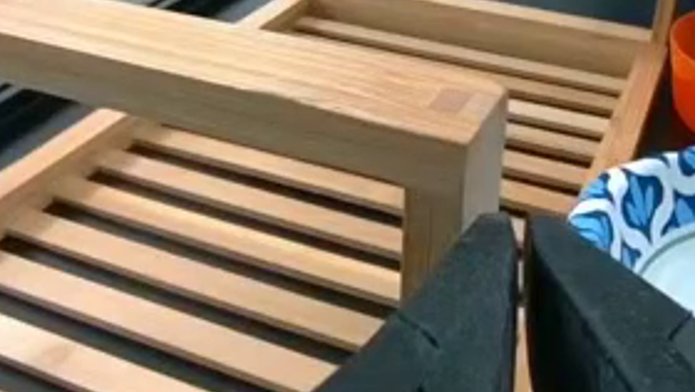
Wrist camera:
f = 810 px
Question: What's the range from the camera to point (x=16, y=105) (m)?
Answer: 0.444 metres

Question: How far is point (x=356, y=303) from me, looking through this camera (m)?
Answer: 0.330 metres

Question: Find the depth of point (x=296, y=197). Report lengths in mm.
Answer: 391 millimetres

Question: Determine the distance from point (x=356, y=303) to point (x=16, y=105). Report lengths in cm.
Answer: 23.0 centimetres

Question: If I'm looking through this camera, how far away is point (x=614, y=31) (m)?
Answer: 0.469 metres

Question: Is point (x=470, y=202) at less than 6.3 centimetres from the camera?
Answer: No

